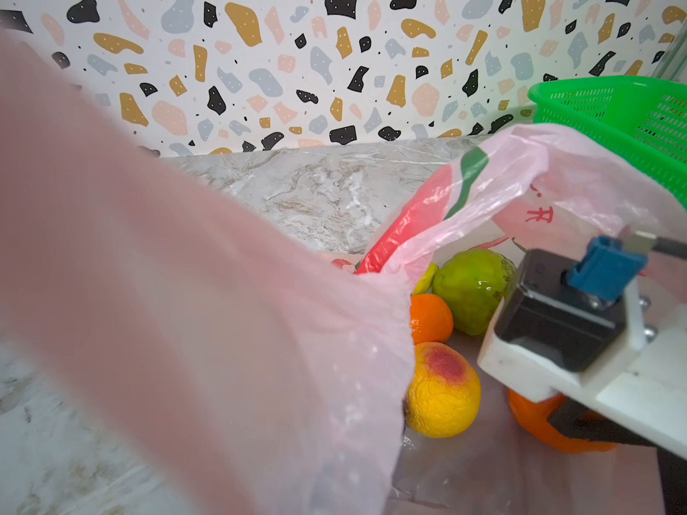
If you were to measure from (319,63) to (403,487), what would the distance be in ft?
1.935

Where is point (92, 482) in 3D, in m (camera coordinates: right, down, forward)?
(-0.191, 0.159, 0.201)

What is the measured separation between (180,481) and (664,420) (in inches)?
10.43

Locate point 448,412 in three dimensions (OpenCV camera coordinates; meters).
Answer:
(0.069, 0.097, 0.191)

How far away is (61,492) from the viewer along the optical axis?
7.71 inches

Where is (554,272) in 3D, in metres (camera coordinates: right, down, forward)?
(0.077, 0.006, 0.109)

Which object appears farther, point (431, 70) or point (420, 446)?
point (431, 70)

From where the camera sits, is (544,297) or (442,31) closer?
(544,297)

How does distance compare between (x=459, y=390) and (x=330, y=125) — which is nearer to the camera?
(x=459, y=390)

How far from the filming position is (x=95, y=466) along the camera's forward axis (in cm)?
20.8

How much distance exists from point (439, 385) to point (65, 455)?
29.5 cm

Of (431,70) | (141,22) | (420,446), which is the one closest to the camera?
(420,446)

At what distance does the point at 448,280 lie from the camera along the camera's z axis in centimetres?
26.4

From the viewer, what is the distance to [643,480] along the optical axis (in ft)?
0.703

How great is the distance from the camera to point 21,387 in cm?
24.6

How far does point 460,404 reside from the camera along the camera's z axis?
191 millimetres

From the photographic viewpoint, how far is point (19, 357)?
0.266 meters

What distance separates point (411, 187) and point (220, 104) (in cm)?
38.2

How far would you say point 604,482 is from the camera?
8.37 inches

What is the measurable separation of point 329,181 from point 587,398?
17.42 inches

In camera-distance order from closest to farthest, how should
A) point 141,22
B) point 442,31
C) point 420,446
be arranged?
point 420,446, point 141,22, point 442,31

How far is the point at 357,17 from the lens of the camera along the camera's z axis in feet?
1.646

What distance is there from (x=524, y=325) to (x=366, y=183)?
41.1 cm
